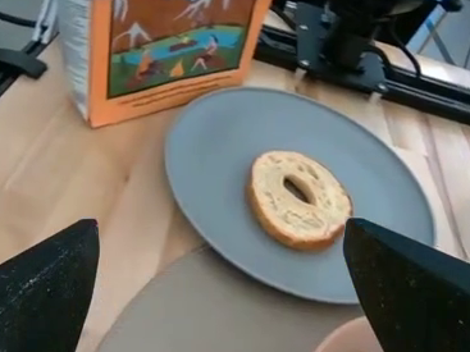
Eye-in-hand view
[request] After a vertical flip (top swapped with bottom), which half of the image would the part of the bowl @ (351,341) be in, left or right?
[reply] right
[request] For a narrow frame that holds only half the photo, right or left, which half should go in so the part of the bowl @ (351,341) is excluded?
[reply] left
